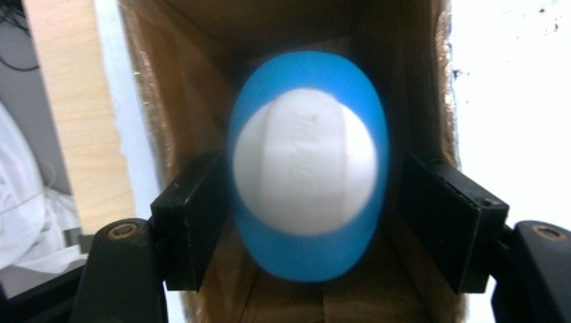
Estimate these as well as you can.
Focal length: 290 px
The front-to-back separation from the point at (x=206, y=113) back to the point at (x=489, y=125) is 0.106 m.
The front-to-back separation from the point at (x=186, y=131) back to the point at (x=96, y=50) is 0.184 m.
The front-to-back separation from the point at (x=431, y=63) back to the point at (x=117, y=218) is 0.208 m.
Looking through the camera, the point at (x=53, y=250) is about 1.015 m away.
